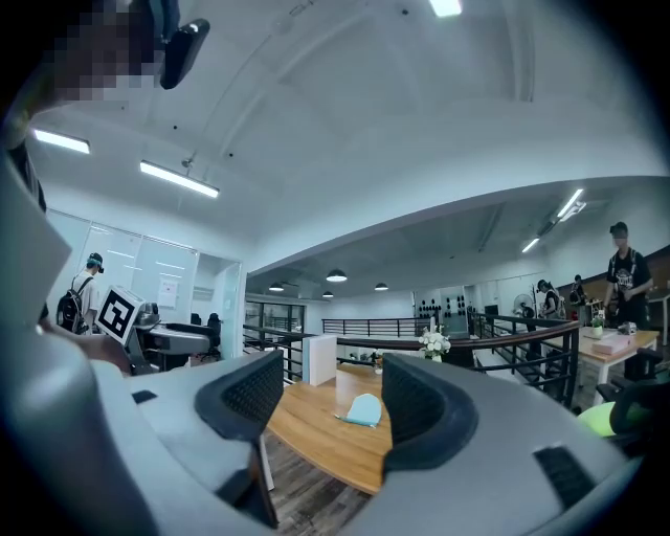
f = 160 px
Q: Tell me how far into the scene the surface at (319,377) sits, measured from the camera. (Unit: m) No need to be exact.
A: 0.97 m.
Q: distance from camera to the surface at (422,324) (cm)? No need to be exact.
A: It's about 574 cm away.
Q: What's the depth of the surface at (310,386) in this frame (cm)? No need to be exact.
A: Roughly 92 cm.
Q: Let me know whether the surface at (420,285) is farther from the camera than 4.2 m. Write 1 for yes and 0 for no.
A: 1
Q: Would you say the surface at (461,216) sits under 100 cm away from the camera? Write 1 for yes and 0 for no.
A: 0
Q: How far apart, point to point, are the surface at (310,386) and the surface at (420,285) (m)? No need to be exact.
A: Estimated: 5.76 m.
